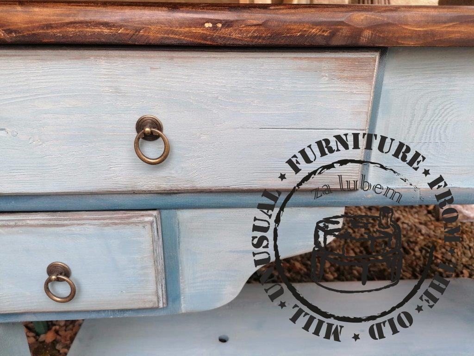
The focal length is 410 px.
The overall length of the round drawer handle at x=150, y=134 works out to 6 cm.
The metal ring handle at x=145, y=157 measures 4 cm across.
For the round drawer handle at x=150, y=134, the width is 4 cm.
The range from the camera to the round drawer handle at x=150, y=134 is 47 cm.
